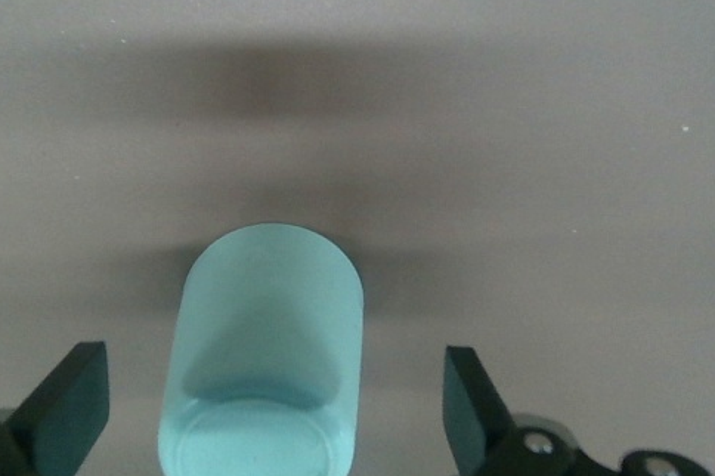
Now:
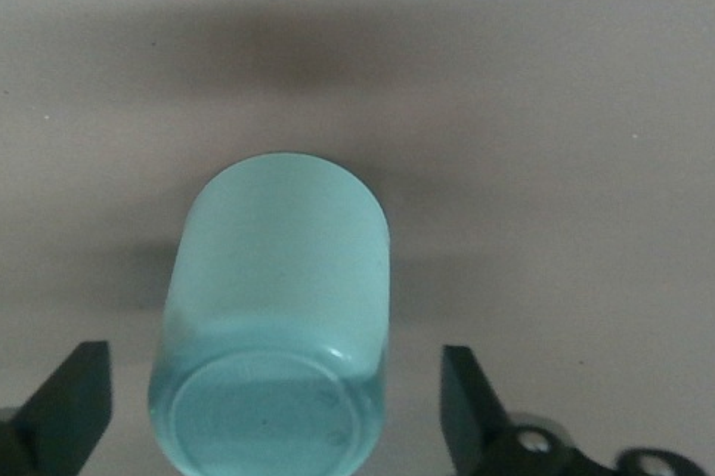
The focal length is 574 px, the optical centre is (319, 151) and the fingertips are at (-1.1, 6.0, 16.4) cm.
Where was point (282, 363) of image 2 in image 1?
[270, 410]
